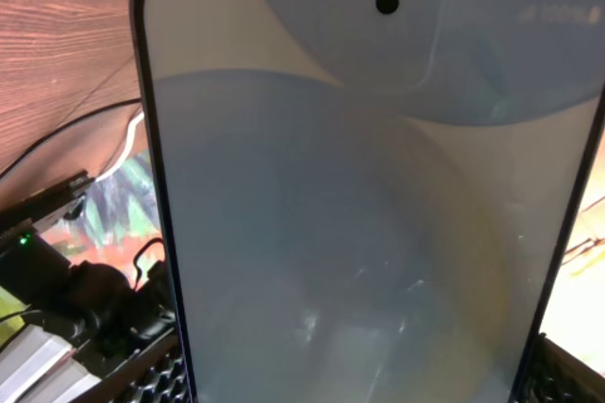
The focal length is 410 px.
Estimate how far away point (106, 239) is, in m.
1.13
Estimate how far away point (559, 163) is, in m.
0.07
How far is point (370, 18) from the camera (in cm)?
6.0
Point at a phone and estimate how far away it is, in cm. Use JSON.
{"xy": [375, 117], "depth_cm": 6.6}
